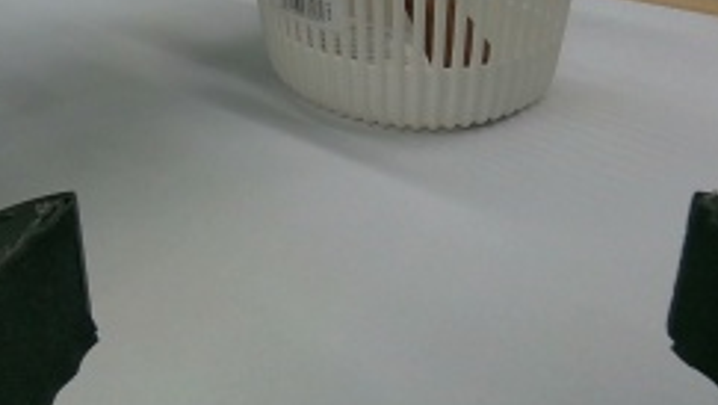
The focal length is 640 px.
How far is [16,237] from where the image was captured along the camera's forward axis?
70mm

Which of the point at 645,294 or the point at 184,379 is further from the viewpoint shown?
the point at 645,294

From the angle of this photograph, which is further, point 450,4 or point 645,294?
point 450,4

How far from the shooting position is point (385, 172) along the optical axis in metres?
0.257

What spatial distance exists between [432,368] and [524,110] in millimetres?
155

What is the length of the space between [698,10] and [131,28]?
36.1 cm

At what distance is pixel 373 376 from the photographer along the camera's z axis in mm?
177

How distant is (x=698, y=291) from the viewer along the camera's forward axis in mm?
85

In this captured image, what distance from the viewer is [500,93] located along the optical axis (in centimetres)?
27.5

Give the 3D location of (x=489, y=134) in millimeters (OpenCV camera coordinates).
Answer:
(55, -29, 279)

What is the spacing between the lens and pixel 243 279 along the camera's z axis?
0.686 feet

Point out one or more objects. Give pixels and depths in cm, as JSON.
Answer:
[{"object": "basket", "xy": [421, 13], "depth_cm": 24.4}]

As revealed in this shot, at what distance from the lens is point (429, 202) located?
24.1cm

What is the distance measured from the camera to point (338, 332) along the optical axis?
190 millimetres

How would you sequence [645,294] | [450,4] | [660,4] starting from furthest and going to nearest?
[660,4] → [450,4] → [645,294]

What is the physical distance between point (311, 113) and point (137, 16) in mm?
189

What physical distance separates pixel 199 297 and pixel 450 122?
0.436 ft

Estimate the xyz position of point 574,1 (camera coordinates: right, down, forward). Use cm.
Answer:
(13.6, -12.7, 40.9)
